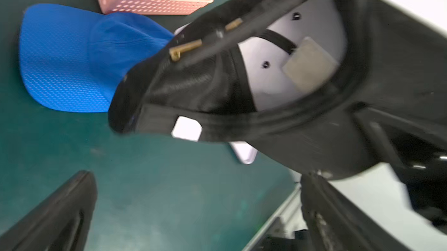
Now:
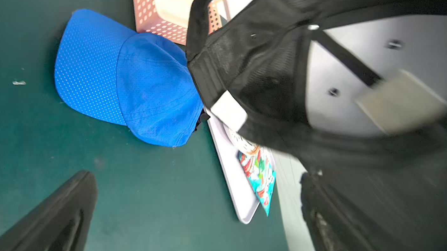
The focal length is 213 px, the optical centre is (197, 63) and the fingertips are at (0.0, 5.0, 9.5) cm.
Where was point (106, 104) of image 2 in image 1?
[88, 96]
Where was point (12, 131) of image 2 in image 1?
out of view
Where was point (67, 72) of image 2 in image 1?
[37, 77]
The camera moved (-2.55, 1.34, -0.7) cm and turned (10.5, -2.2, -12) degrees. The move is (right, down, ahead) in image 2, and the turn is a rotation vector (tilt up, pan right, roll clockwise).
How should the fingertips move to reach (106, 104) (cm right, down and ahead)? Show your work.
In image 1: (88, 96)
Lens distortion: small
Corrected for the turn = (88, 96) rotated by (-10.5, 2.2, 12) degrees = (86, 113)
Disparity in x = 86 - 106 = -20 px
Pixels from centre = 86 - 197 = -111 px
Depth = (focal length × move right - pixels from centre × move ahead) / disparity = (213 × (-2.55) - (-111) × (-0.7)) / (-20) = (-543.15 - 77.7) / (-20) = -620.85 / (-20) = 31.0 cm
Right of the camera ≈ -13.3 cm
Down from the camera ≈ 5.6 cm
Offset = (right, down, depth) - fingertips = (-13.3, 5.6, 31.0) - (0.0, 5.0, 9.5) = (-13.3, 0.6, 21.5) cm
Is that point where the fingertips would close? no
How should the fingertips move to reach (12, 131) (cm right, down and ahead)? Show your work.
In image 1: out of view, so can't triangulate
Depth ≈ 24.5 cm
Right of the camera ≈ -21.3 cm
Down from the camera ≈ 7.4 cm
Offset = (right, down, depth) - fingertips = (-21.3, 7.4, 24.5) - (0.0, 5.0, 9.5) = (-21.3, 2.4, 15.0) cm
Is that point where the fingertips would close? no
